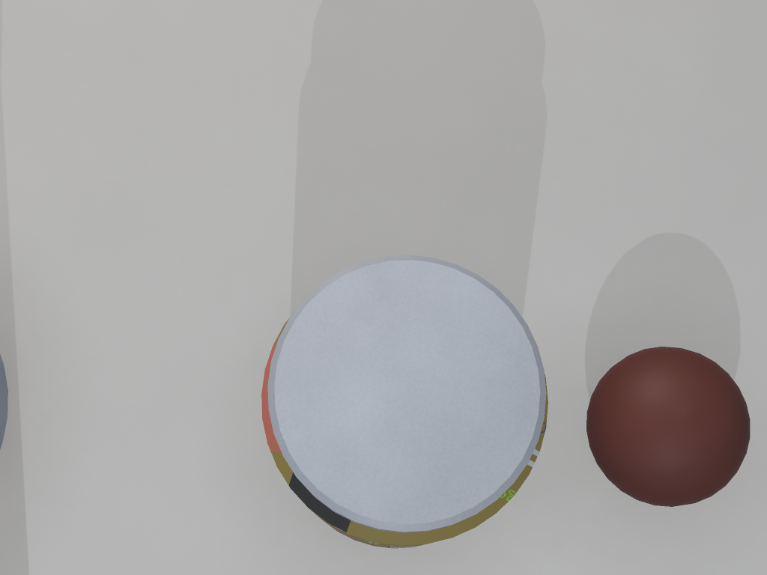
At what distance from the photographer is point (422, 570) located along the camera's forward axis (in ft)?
1.36

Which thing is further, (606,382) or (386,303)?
(606,382)

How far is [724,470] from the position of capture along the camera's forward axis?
378mm

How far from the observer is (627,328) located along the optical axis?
436 millimetres

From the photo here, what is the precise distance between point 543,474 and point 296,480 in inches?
5.30

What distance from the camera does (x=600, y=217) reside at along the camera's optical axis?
1.467ft

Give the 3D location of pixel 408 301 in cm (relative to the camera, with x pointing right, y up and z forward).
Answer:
(0.7, -0.4, 31.5)

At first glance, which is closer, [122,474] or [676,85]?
[122,474]

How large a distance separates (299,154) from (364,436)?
0.18 metres

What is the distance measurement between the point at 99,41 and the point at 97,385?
0.14 meters

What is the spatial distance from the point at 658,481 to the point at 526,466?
0.250 feet

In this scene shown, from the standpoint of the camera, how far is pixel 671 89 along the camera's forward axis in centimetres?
46.1

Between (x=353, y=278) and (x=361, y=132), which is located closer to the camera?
(x=353, y=278)

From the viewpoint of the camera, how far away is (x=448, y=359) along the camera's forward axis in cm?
31.1

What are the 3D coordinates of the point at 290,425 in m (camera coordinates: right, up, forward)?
(-0.026, -0.038, 0.306)

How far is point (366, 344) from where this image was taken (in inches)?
12.28

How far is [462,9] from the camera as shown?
46.8 centimetres
